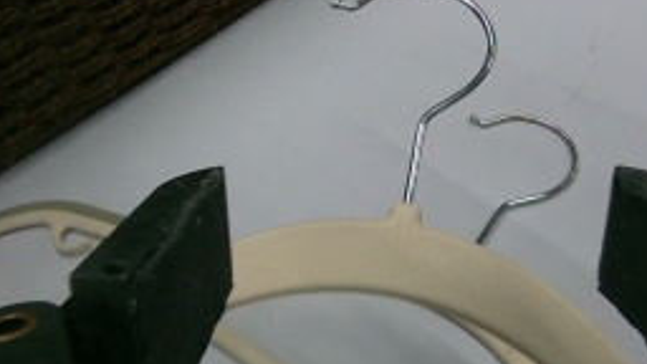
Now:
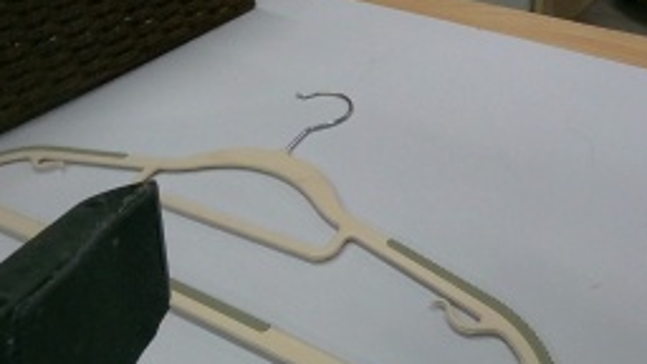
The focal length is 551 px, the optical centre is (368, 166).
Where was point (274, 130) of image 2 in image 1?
[438, 198]
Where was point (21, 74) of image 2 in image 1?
[29, 79]
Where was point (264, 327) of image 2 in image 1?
out of view
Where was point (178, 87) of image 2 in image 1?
[269, 84]
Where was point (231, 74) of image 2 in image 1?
[351, 62]
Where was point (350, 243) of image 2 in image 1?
out of view
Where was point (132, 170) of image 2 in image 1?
hidden
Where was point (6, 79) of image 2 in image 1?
[6, 90]
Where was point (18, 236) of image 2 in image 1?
out of view
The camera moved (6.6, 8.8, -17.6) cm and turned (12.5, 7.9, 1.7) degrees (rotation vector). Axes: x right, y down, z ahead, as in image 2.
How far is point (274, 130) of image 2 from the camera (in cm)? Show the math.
Match in image 1: (438, 198)
Lens distortion: small
With the camera's turn undone = (438, 198) rotated by (-12.5, -7.9, -1.7) degrees = (365, 320)
Disparity in y = 320 - 130 = 190 px
Pixels from centre = 320 - 166 = 154 px
Depth = (focal length × move down - pixels from centre × move ahead) / disparity = (551 × 8.8 - 154 × (-17.6)) / 190 = (4848.8 - (-2710.4)) / 190 = 7559.2 / 190 = 39.8 cm
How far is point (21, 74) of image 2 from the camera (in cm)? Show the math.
Match in image 1: (29, 79)
Lens distortion: small
With the camera's turn undone = (29, 79) rotated by (-12.5, -7.9, -1.7) degrees = (-83, 210)
Disparity in y = 210 - 74 = 136 px
Pixels from centre = 210 - 166 = 44 px
Depth = (focal length × move down - pixels from centre × move ahead) / disparity = (551 × 8.8 - 44 × (-17.6)) / 136 = (4848.8 - (-774.4)) / 136 = 5623.2 / 136 = 41.3 cm
